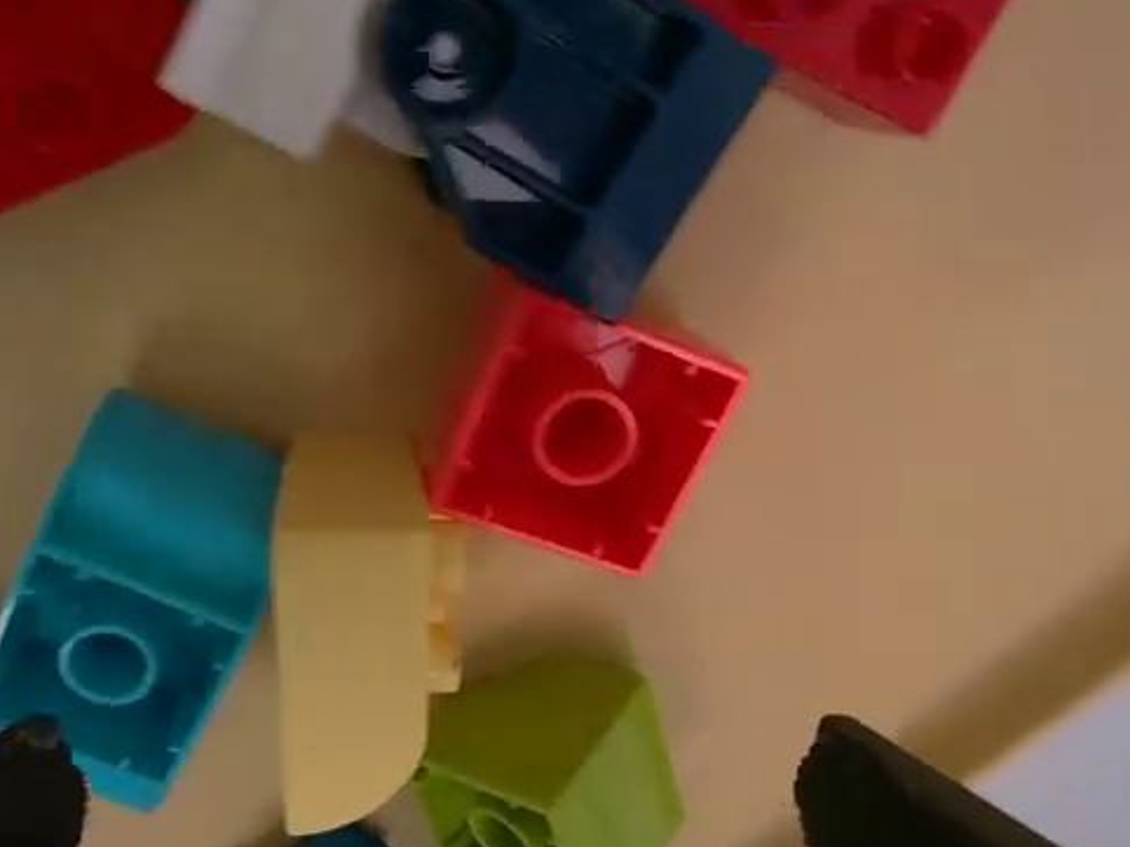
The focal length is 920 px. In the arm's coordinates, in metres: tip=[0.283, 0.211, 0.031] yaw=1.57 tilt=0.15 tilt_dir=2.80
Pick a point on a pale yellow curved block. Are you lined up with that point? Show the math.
Pale yellow curved block: at (350, 627)
Spot straight below the gripper: (424, 640)
Offset right in the picture ≈ -0.009 m
Offset up in the picture ≈ 0.003 m
Picture right, in the arm's axes = (cos(yaw), sin(yaw)) = (cos(1.57), sin(1.57)) = (0.001, 1.000)
Picture up, in the arm's axes = (-sin(yaw), cos(yaw)) = (-1.000, 0.001)
Move = offset right × picture right + offset up × picture up = -0.009 × (0.001, 1.000) + 0.003 × (-1.000, 0.001) = (-0.003, -0.009) m
Goal = tip + move = (0.283, 0.211) + (-0.003, -0.009) = (0.280, 0.202) m
Distance to move = √((-0.003)² + (-0.009)²) = 0.009 m
Lined up (within 0.02 m)? 0.009 < 0.02, so yes
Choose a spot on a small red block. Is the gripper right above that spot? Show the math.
Small red block: at (589, 442)
Spot straight below the gripper: (424, 640)
Offset right in the picture ≈ 0.024 m
Offset up in the picture ≈ 0.023 m
Picture right, in the arm's axes = (cos(yaw), sin(yaw)) = (cos(1.57), sin(1.57)) = (0.001, 1.000)
Picture up, in the arm's axes = (-sin(yaw), cos(yaw)) = (-1.000, 0.001)
Move = offset right × picture right + offset up × picture up = 0.024 × (0.001, 1.000) + 0.023 × (-1.000, 0.001) = (-0.023, 0.024) m
Goal = tip + move = (0.283, 0.211) + (-0.023, 0.024) = (0.260, 0.235) m
Distance to move = √((-0.023)² + 0.024²) = 0.033 m
Lined up (within 0.02 m)? 0.033 ≥ 0.02, so no
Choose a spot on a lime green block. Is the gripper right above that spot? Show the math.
Lime green block: at (566, 782)
Spot straight below the gripper: (424, 640)
Offset right in the picture ≈ 0.022 m
Offset up in the picture ≈ -0.029 m
Picture right, in the arm's axes = (cos(yaw), sin(yaw)) = (cos(1.57), sin(1.57)) = (0.001, 1.000)
Picture up, in the arm's axes = (-sin(yaw), cos(yaw)) = (-1.000, 0.001)
Move = offset right × picture right + offset up × picture up = 0.022 × (0.001, 1.000) + (-0.029) × (-1.000, 0.001) = (0.029, 0.022) m
Goal = tip + move = (0.283, 0.211) + (0.029, 0.022) = (0.312, 0.233) m
Distance to move = √(0.029² + 0.022²) = 0.036 m
Lined up (within 0.02 m)? 0.036 ≥ 0.02, so no
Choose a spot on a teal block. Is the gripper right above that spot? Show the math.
Teal block: at (120, 601)
Spot straight below the gripper: (424, 640)
Offset right in the picture ≈ -0.042 m
Offset up in the picture ≈ 0.000 m
Picture right, in the arm's axes = (cos(yaw), sin(yaw)) = (cos(1.57), sin(1.57)) = (0.001, 1.000)
Picture up, in the arm's axes = (-sin(yaw), cos(yaw)) = (-1.000, 0.001)
Move = offset right × picture right + offset up × picture up = -0.042 × (0.001, 1.000) + 0.000 × (-1.000, 0.001) = (0.000, -0.042) m
Goal = tip + move = (0.283, 0.211) + (0.000, -0.042) = (0.283, 0.169) m
Distance to move = √(0.000² + (-0.042)²) = 0.042 m
Lined up (within 0.02 m)? 0.042 ≥ 0.02, so no
